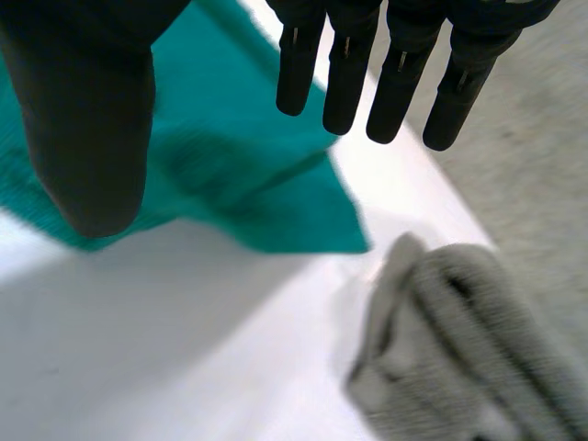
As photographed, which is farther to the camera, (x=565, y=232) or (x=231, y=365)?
(x=565, y=232)

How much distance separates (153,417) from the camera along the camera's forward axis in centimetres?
14.7

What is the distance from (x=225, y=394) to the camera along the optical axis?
17.2 centimetres

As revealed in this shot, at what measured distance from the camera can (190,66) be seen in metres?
0.277

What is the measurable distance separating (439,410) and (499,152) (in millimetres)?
451

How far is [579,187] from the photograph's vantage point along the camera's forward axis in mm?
499

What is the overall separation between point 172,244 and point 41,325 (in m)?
0.070

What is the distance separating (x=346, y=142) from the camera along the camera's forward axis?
39.9cm

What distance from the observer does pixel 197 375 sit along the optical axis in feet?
0.550

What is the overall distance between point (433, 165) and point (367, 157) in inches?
8.54

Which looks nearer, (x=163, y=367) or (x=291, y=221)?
(x=163, y=367)

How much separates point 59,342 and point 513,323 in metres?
0.239

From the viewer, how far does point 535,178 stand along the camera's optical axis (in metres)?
0.524

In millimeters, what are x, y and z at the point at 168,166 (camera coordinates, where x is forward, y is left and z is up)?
(216, 73, 30)

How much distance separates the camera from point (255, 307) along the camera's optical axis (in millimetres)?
209

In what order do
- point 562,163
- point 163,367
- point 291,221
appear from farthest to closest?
point 562,163 > point 291,221 > point 163,367

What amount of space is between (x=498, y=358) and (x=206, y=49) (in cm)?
31.1

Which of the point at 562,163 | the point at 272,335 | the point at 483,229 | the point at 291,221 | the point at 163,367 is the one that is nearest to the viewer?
the point at 163,367

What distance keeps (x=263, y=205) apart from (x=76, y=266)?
0.128m

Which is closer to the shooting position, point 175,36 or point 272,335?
point 272,335

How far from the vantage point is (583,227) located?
51.0cm

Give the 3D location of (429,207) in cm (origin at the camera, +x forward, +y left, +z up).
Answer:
(46.8, -18.0, 1.3)

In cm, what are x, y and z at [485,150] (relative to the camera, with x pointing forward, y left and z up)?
(54.9, -29.7, 10.3)
